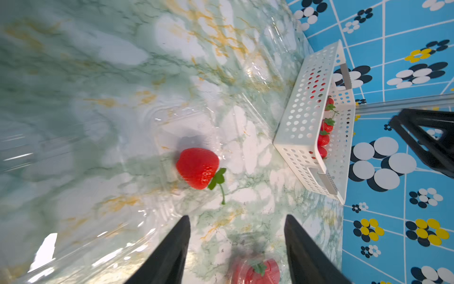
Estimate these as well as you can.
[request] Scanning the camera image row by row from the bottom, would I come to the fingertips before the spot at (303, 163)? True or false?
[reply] True.
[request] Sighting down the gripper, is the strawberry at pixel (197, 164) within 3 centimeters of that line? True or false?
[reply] false
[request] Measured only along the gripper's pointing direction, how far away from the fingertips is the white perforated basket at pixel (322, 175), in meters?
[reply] That'd be 0.151 meters.
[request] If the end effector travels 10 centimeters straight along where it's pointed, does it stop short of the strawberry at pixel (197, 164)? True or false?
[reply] false
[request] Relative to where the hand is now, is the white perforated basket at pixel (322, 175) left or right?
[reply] Right, judging by the image.
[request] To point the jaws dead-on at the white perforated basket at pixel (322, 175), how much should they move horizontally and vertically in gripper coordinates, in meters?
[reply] Move 0.151 meters to the right and 0.095 meters down.
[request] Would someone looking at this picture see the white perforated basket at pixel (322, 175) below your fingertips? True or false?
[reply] False.
